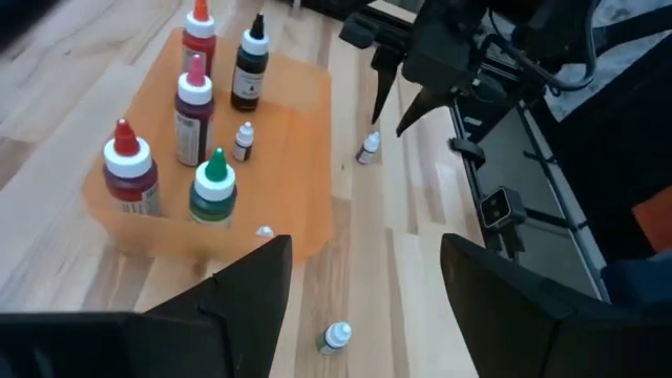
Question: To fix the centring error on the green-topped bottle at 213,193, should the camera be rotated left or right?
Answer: Left

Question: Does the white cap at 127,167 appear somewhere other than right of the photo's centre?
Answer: Yes

